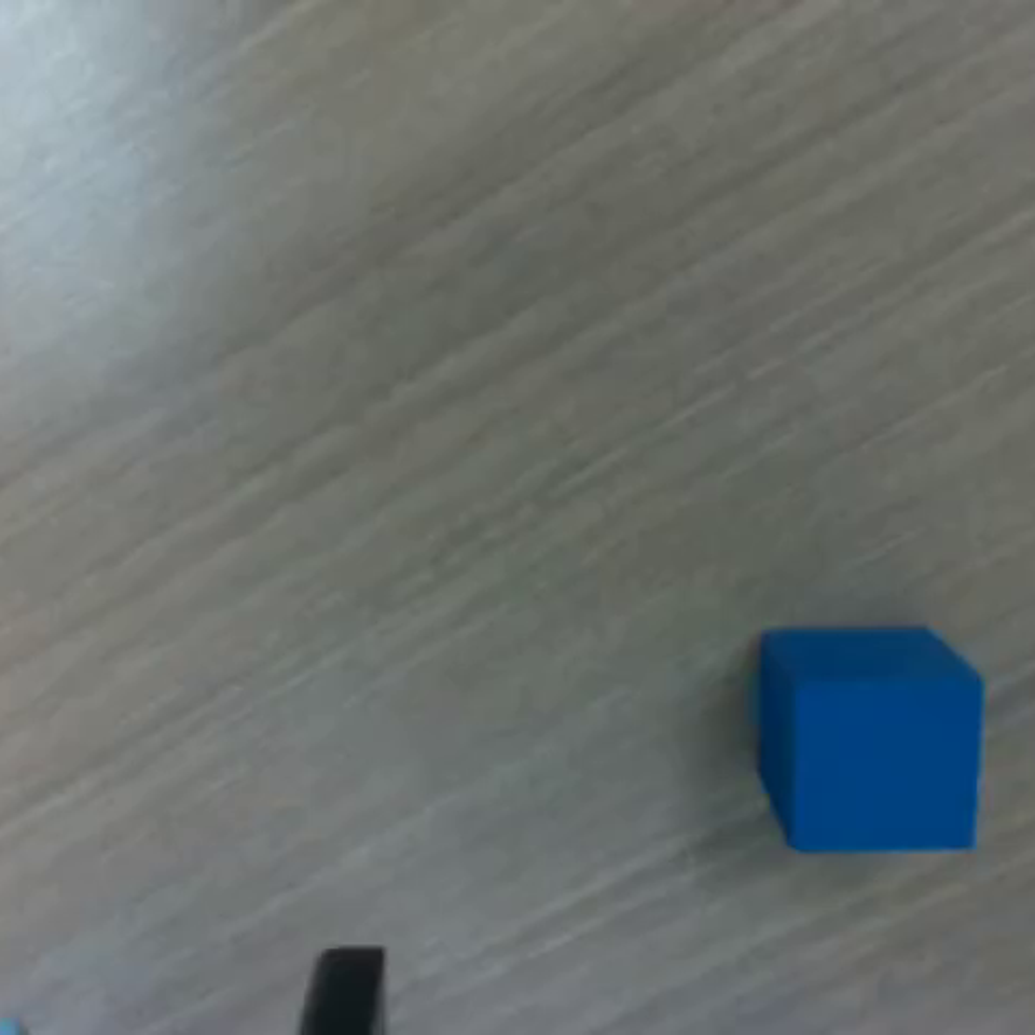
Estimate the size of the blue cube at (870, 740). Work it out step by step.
True size ≈ 3.3 cm
Endpoints: (870, 630), (870, 850)
Size in the image = 850 - 630 = 220 px
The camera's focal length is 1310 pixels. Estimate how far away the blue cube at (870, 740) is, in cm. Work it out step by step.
Depth = focal length * true size / size in the image = 1310 * 3.3 / 220 = 19.6 cm
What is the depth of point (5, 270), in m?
0.20
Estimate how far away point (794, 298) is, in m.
0.20
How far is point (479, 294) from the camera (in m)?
0.20
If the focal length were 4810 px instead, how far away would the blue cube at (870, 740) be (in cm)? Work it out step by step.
Depth = focal length * true size / size in the image = 4810 * 3.3 / 220 = 72.2 cm
